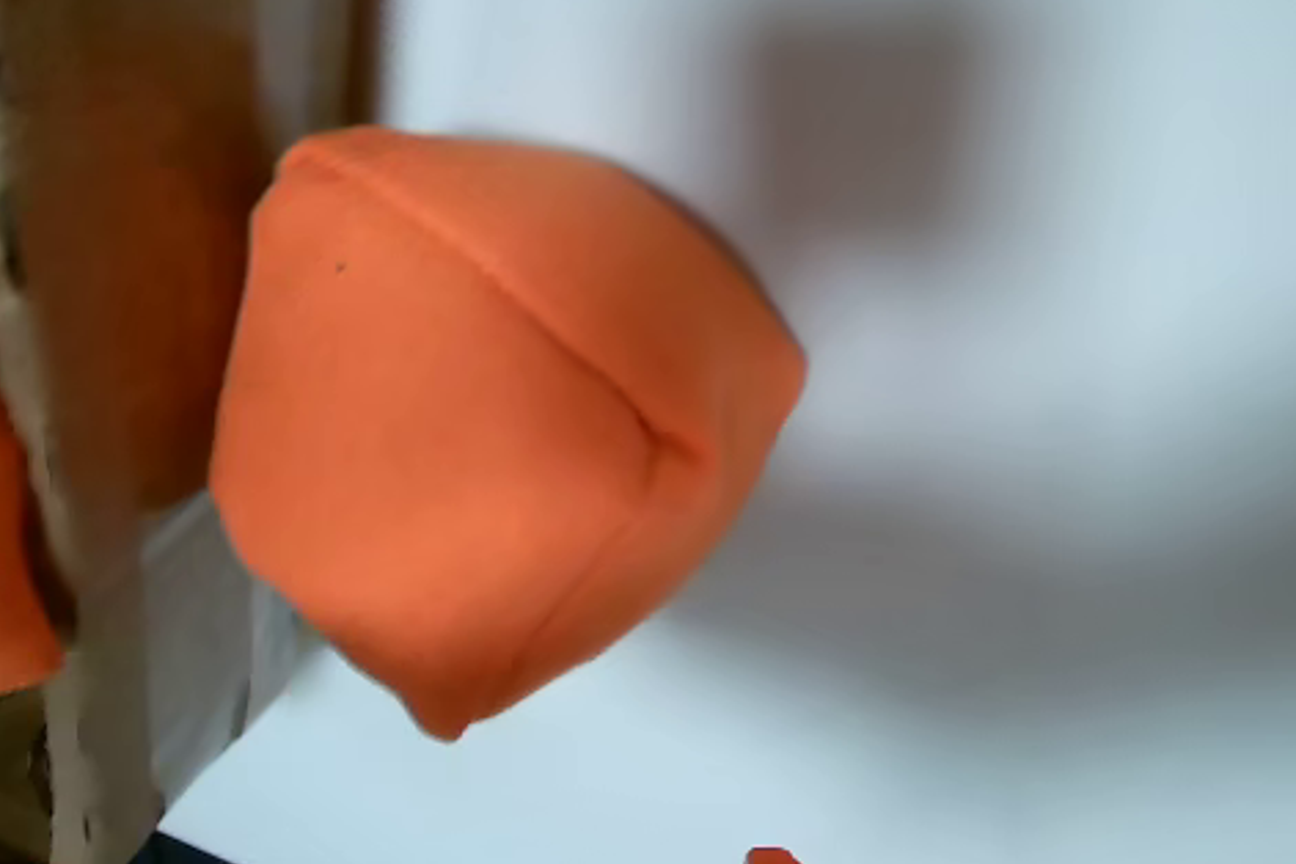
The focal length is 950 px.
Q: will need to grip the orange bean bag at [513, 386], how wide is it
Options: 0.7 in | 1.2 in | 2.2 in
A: 2.2 in
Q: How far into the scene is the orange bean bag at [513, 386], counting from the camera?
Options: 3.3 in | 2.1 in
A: 3.3 in
